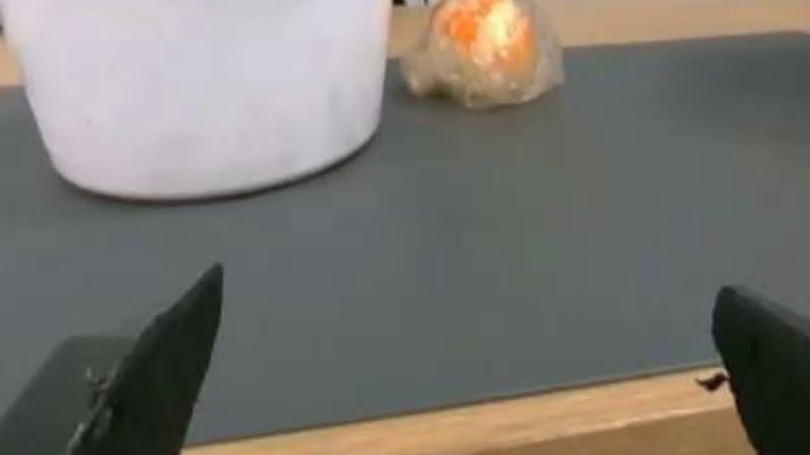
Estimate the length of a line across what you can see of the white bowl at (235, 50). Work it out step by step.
True span: about 18.3 cm
Edge pixels: (21, 69), (385, 38)
Span in pixels = sqrt((385 - 21)^2 + (69 - 38)^2) = 365 px
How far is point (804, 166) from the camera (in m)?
0.35
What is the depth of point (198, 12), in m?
0.28
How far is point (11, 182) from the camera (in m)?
0.35
